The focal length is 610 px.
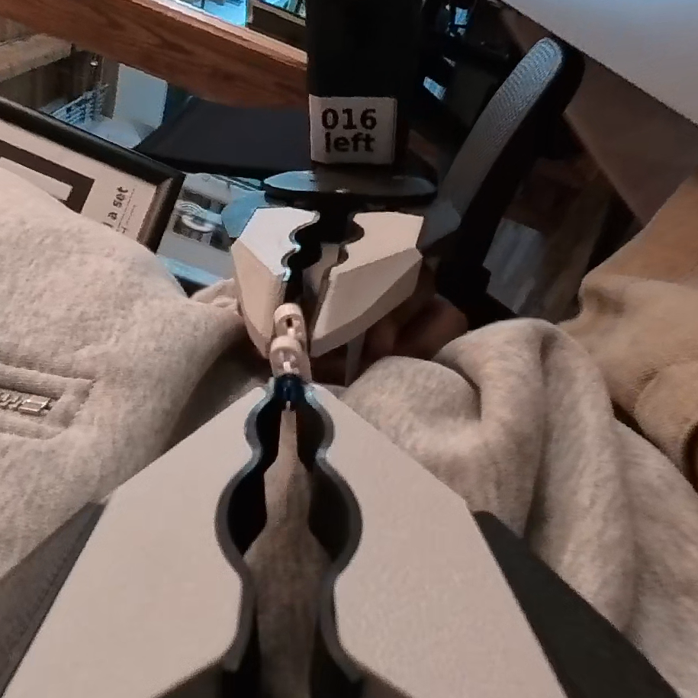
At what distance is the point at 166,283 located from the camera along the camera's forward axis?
0.225 meters

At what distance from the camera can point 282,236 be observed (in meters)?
0.215

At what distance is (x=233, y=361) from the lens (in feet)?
0.641

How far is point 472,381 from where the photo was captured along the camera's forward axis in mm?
150

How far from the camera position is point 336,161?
0.986 feet

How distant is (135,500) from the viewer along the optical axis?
90 mm
